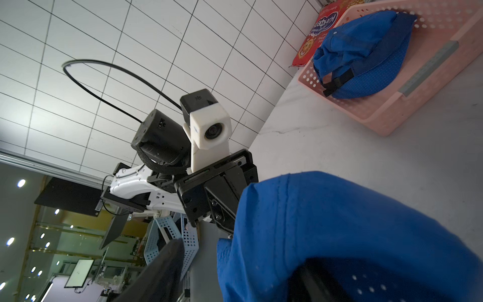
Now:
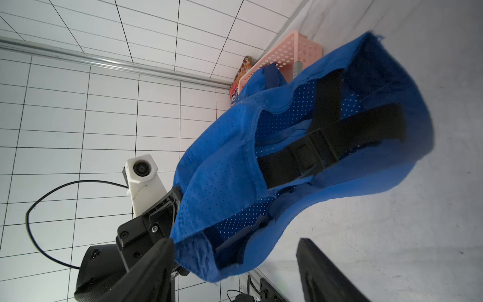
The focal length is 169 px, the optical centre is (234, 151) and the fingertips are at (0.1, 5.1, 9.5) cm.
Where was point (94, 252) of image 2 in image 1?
[160, 120]
